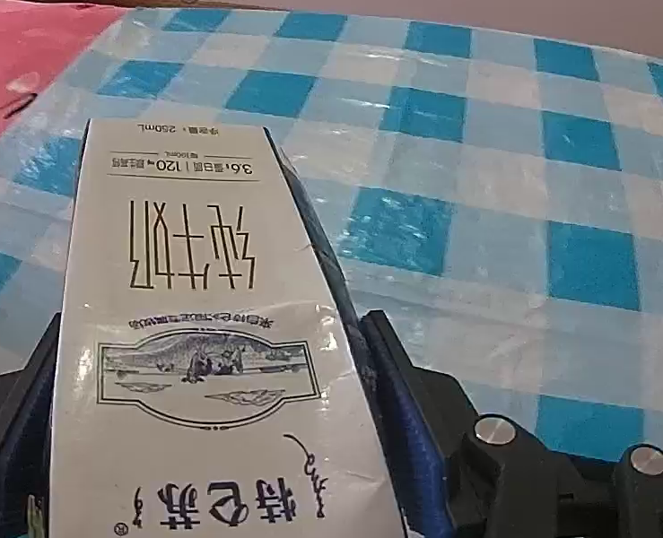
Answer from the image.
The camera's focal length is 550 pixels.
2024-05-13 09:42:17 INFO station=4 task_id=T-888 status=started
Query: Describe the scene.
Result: A white carton with Chinese text and a small landscape picture sits between the dark jaws of a gripper, with its print upside down to the camera. Behind it is a shiny blue and white checked covering. Something pink shows in the top left corner.
Query: Give me the depth of pixel [106, 423]. Give it in meters. Roughly is fine.
Result: 0.08
Query: Need depth of pixel [153, 369] from the camera. Give it in meters. Roughly is fine.
Result: 0.09
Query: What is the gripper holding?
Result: A white milk carton
Query: Answer this for the image: the white milk carton at [214, 352] closer to the camera than the blue-checked cloth at [535, 219]?
Result: yep
Query: Depth of pixel [484, 428] from the viewer, in meters? Roughly is fine.
Result: 0.08
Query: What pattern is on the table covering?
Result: Blue and white checks
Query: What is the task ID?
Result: T-888
